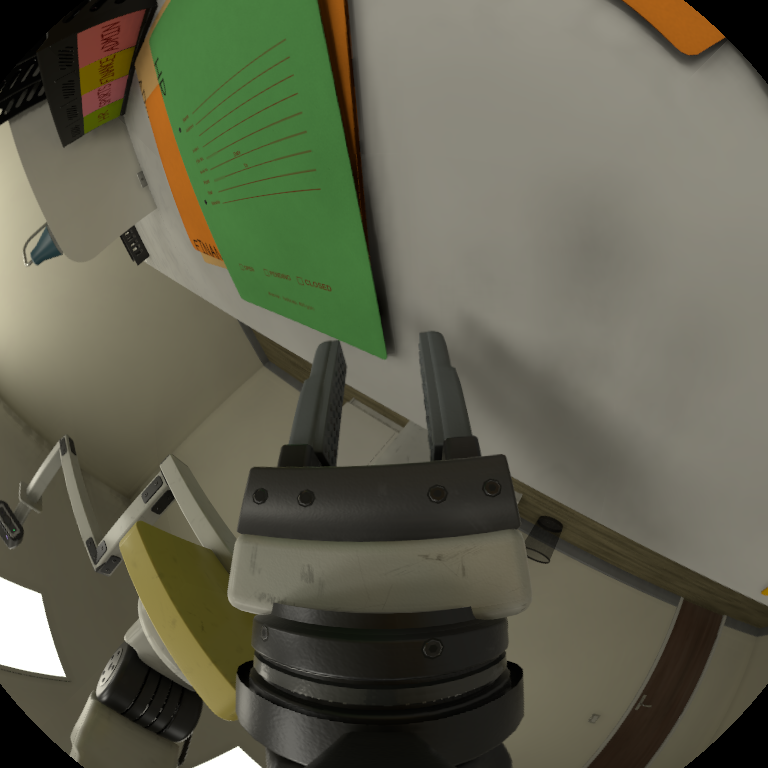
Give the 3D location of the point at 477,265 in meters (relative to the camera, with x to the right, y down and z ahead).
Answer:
(0.044, -0.056, 0.127)

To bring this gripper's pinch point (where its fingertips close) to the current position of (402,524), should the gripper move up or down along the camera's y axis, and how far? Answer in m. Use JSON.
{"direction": "down", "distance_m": 0.046}

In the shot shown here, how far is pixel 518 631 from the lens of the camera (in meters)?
1.447

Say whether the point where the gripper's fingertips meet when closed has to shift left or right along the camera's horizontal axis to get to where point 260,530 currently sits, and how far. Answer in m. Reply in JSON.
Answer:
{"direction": "left", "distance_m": 0.029}

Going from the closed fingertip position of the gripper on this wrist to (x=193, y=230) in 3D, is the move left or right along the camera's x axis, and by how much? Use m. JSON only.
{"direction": "left", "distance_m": 0.257}

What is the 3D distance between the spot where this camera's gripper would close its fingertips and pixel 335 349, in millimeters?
21

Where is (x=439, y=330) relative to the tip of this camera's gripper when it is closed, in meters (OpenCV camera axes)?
(0.035, -0.018, 0.047)

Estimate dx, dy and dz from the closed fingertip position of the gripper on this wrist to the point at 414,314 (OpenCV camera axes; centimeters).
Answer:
(2.0, -2.9, 5.1)

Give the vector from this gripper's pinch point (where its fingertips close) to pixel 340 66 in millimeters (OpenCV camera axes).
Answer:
(-18, -128, -54)

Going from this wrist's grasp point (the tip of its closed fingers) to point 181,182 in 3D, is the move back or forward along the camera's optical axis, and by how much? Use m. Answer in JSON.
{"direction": "forward", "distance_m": 0.104}

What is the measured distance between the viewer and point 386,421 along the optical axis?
7.694ft

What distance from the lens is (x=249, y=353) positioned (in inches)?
133.51

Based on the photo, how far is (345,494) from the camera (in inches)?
2.60

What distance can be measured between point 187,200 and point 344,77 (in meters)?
0.297

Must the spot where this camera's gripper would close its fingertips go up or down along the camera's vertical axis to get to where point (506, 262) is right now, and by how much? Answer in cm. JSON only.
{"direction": "up", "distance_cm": 3.9}

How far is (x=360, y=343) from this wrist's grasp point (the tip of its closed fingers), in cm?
10.0

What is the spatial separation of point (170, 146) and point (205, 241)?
0.139 meters

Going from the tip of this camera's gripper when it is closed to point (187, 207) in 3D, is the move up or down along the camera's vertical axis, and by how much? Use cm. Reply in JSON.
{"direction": "up", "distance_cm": 20.9}

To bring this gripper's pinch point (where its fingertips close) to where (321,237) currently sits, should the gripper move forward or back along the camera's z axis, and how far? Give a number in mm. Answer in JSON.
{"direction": "forward", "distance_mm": 36}
